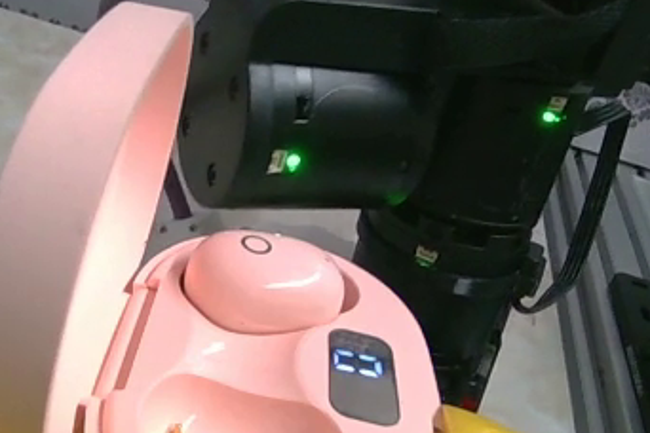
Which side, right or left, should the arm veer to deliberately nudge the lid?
left
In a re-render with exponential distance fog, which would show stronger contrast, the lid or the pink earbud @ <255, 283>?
the lid
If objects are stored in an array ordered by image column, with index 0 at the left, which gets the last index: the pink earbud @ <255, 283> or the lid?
the pink earbud
